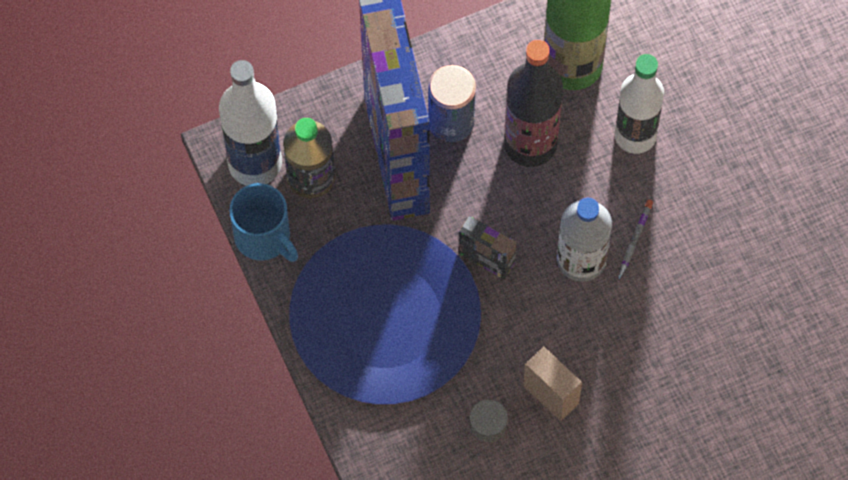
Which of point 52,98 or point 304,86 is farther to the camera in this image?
point 52,98

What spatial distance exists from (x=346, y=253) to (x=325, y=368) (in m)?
0.17

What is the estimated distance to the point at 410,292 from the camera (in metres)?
4.00

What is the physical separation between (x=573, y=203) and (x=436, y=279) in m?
0.23

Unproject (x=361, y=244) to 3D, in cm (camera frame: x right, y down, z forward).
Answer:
(-8.7, 0.6, 401.8)

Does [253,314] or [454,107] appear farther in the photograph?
[253,314]

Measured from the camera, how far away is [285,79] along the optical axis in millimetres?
4857

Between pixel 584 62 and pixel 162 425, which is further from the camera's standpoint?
pixel 162 425

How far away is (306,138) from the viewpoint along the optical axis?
3912 millimetres

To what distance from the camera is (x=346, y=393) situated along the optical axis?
3.93 metres

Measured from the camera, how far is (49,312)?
4.70 metres

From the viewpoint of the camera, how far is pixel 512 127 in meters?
3.98

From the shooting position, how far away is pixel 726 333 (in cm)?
398.0

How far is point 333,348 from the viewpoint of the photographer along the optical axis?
3.97 meters

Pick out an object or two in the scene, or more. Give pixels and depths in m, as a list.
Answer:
- pen [636, 236]: 4.024 m
- mug [261, 223]: 4.039 m

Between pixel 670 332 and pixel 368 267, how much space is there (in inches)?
16.84

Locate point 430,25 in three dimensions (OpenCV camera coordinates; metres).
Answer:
(0.011, -0.364, 4.894)

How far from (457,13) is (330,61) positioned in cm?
23.3
